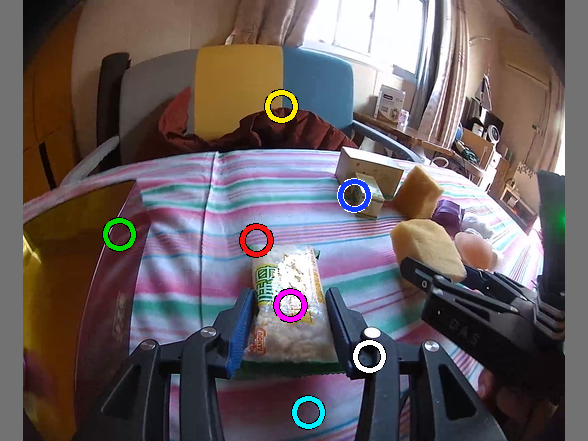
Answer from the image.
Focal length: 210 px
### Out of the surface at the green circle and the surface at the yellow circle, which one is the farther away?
The surface at the yellow circle.

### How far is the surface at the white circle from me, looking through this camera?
6.6 cm.

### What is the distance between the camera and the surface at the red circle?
19.3 cm.

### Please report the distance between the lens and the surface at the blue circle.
26.8 cm.

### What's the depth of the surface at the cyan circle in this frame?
8.8 cm.

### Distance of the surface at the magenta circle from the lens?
10.5 cm.

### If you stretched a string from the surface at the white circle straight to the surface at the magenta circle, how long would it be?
5.0 cm.

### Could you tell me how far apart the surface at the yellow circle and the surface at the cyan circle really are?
95.3 cm.

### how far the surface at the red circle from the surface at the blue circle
15.1 cm.

